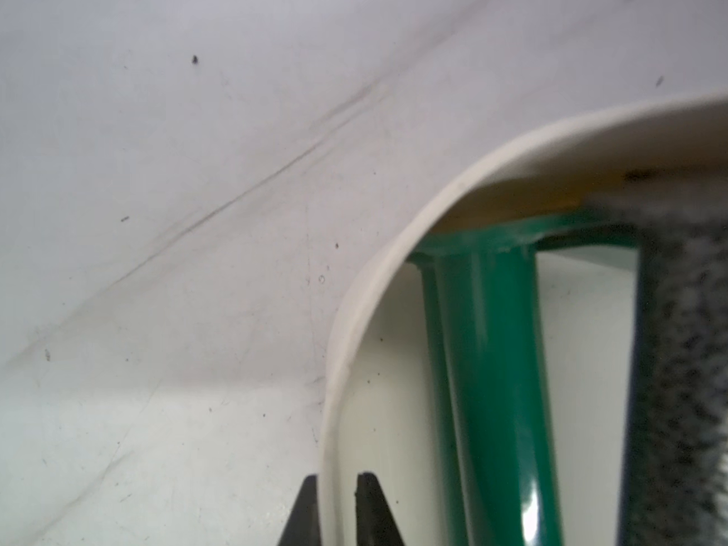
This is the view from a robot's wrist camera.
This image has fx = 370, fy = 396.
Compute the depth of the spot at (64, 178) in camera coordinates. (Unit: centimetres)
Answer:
11.5
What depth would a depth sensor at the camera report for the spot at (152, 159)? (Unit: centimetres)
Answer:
11.9
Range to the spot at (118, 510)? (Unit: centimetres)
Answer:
12.4
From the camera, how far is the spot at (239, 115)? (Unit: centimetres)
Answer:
12.2
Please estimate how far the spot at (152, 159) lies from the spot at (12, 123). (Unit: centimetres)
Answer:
4.6
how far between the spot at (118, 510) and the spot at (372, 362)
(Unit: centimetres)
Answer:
10.3
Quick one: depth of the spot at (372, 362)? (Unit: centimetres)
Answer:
13.4
